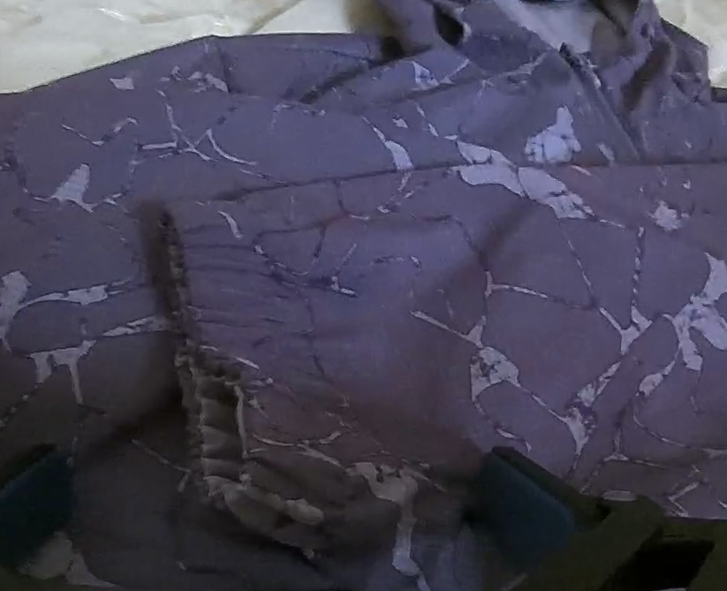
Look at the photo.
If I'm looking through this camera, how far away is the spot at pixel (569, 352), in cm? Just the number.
16.9
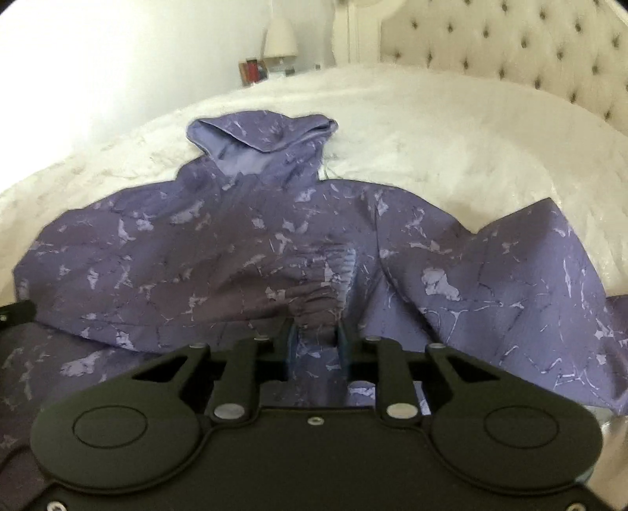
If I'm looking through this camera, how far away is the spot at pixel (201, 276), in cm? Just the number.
20.3
